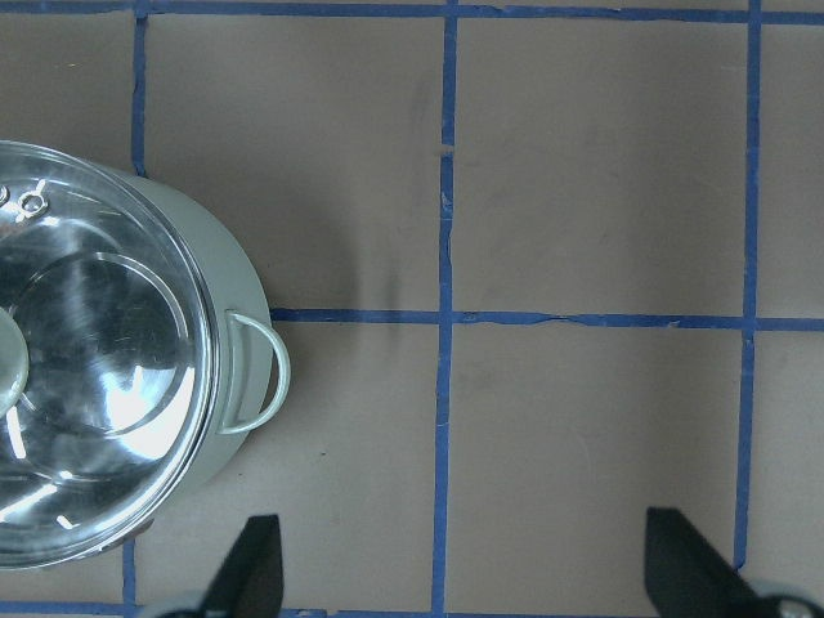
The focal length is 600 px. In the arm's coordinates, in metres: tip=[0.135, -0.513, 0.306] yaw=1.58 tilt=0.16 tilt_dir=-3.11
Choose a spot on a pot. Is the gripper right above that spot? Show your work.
Pot: pixel (138, 340)
Spot straight below the gripper: (434, 401)
Gap right in the picture ~ -0.211 m
Gap up in the picture ~ 0.054 m
Picture right, in the arm's axes = (cos(yaw), sin(yaw)) = (cos(1.58), sin(1.58)) = (-0.009, 1.000)
Picture up, in the arm's axes = (-sin(yaw), cos(yaw)) = (-1.000, -0.009)
Move = gap right * picture right + gap up * picture up = -0.211 * (-0.009, 1.000) + 0.054 * (-1.000, -0.009) = (-0.052, -0.211) m
Target = tip + move = (0.135, -0.513) + (-0.052, -0.211) = (0.083, -0.724) m
Distance to move = sqrt((-0.052)**2 + (-0.211)**2) = 0.217 m
Lined up (within 0.02 m)? 0.217 >= 0.02, so no
